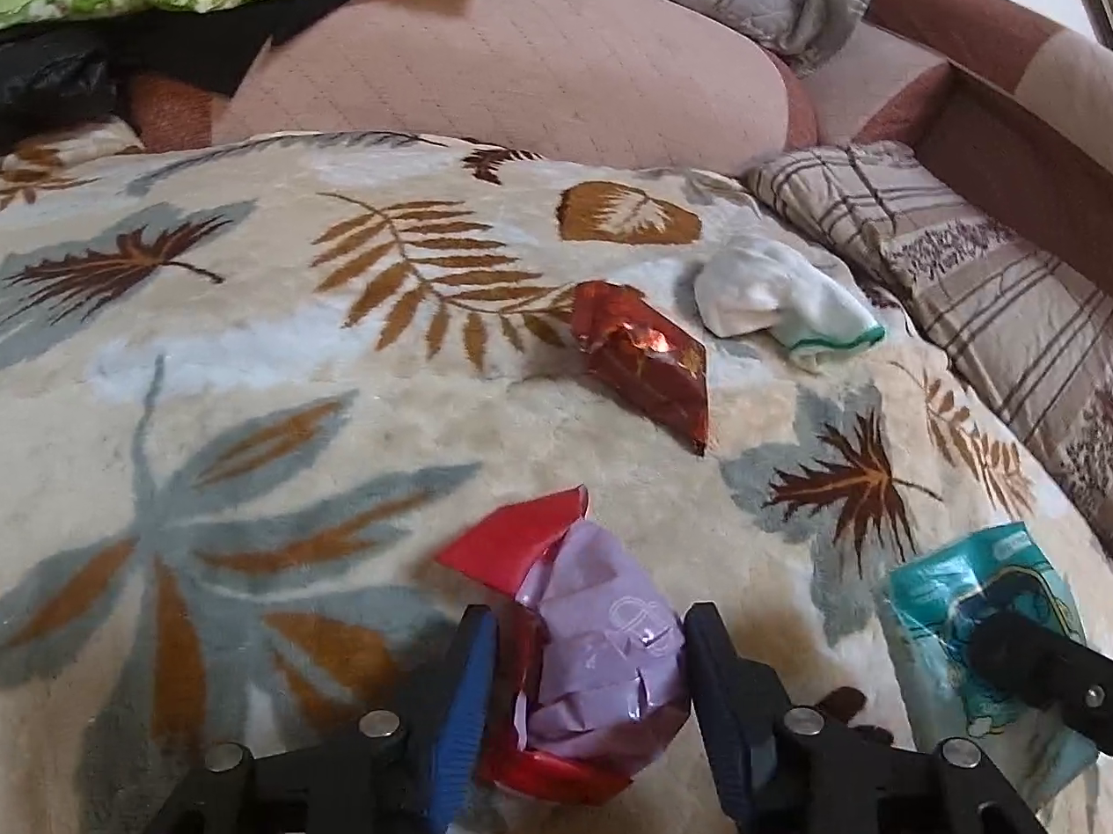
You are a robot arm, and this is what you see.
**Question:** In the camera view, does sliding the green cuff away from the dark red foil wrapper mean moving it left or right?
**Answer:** right

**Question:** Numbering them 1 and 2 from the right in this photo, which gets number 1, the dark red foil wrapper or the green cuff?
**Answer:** the green cuff

